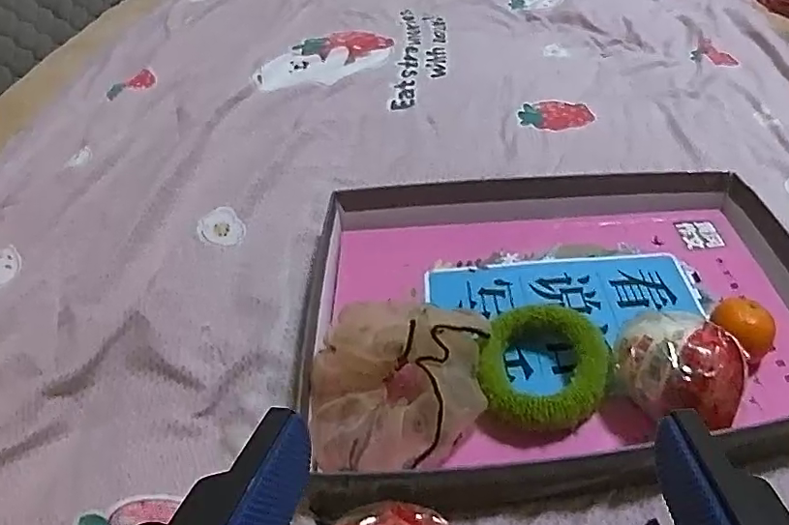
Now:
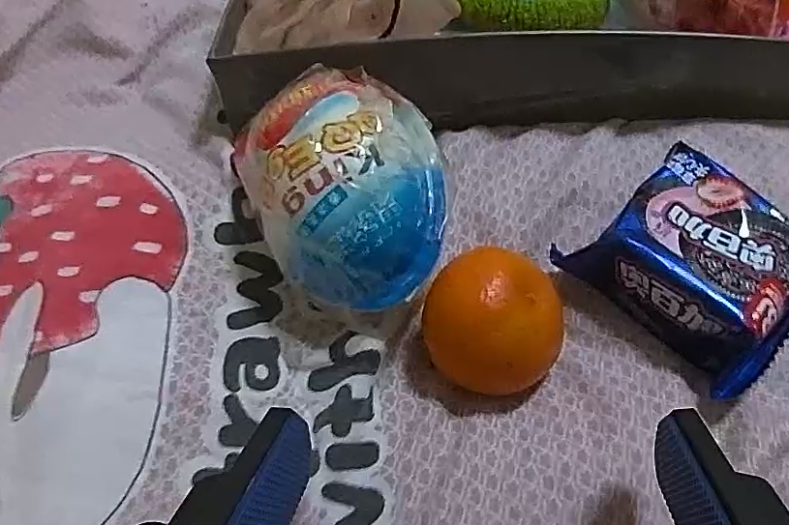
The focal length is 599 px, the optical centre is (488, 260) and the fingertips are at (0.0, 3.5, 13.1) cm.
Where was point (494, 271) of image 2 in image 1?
out of view
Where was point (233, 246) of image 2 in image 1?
out of view
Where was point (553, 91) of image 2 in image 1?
[560, 486]
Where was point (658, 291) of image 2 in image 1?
out of view
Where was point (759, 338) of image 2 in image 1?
out of view
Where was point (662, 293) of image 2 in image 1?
out of view
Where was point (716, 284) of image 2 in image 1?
out of view
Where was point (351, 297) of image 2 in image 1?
out of view
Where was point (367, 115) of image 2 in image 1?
out of view
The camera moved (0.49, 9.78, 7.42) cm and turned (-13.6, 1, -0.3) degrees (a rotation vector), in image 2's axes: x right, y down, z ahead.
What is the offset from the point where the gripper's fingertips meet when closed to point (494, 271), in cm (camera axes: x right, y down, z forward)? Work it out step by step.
Same point in image 1: out of view, so can't triangulate
Depth ≈ 14.8 cm
Right of the camera = (x − centre x) × depth / focal length = (494 − 488) × 14.8 / 599 = 0.1 cm
Down from the camera = (y − centre y) × depth / focal length = (271 − 260) × 14.8 / 599 = 0.3 cm
Offset = (right, down, depth) − fingertips = (0.1, 0.3, 14.8) − (0.0, 3.5, 13.1) = (0.1, -3.2, 1.7) cm
Between the fingers? no
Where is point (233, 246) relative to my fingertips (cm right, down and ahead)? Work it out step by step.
Same point in image 1: out of view, so can't triangulate
Depth ≈ 17.1 cm
Right of the camera ≈ -7.8 cm
Down from the camera ≈ -0.4 cm
Offset = (right, down, depth) − fingertips = (-7.8, -0.4, 17.1) − (0.0, 3.5, 13.1) = (-7.8, -3.9, 4.0) cm
Between the fingers? no
